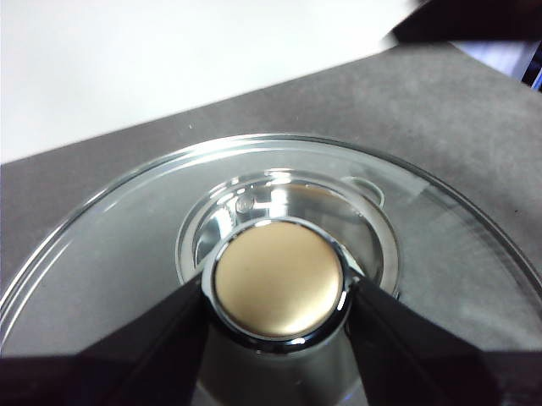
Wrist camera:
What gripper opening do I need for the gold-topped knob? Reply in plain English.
Around 3.4 cm, I'd say.
